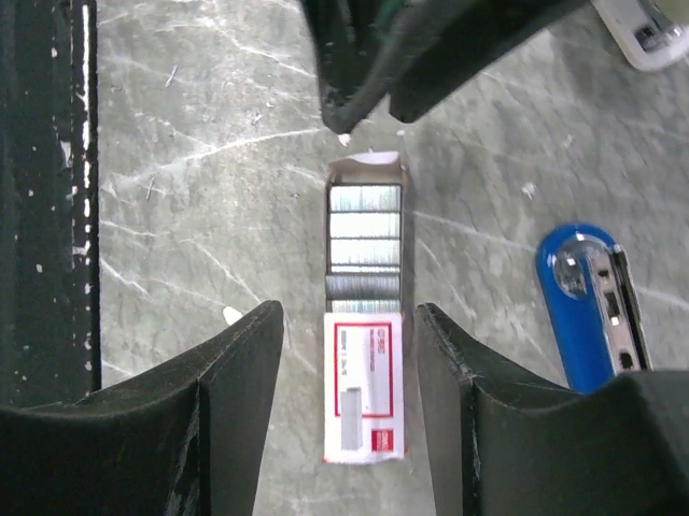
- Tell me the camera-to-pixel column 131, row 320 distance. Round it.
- 25 cm.
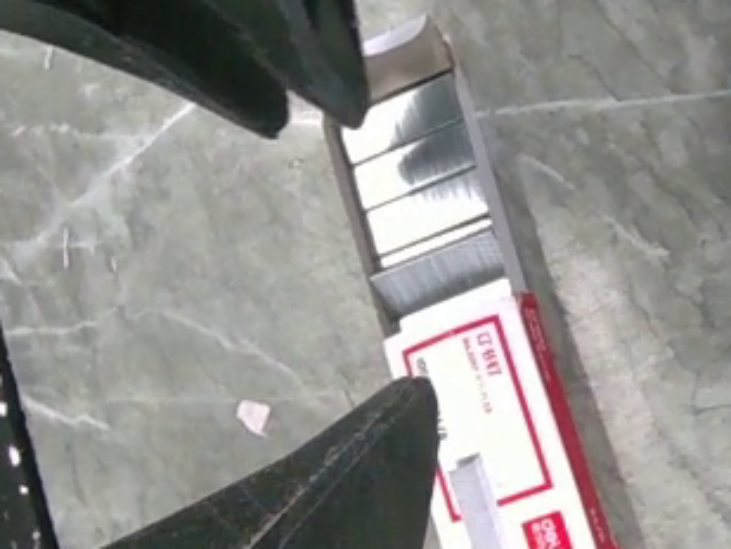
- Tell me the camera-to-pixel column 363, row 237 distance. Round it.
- 27 cm.
